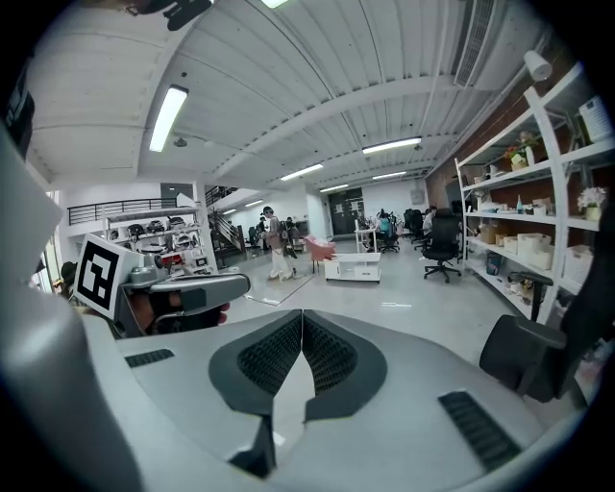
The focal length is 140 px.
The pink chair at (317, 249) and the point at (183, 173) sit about 3.68 m from each other.
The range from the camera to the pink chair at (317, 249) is 3.19 m.
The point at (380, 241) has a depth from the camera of 4.46 m.
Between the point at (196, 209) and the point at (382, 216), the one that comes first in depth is the point at (196, 209).
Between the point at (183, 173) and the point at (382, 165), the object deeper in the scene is the point at (382, 165).
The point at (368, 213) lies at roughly 5.53 m from the camera.
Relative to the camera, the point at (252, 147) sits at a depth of 2.45 m.
